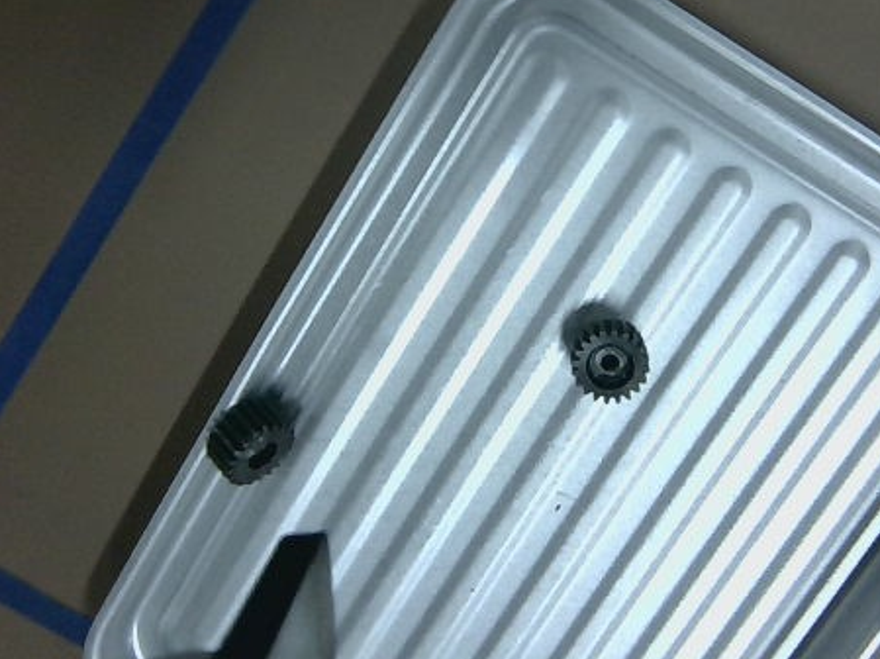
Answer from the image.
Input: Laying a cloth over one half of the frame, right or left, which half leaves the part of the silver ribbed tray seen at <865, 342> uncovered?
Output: Left
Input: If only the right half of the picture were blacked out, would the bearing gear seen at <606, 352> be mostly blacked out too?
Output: Yes
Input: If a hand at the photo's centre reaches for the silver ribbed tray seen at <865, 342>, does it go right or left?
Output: Right
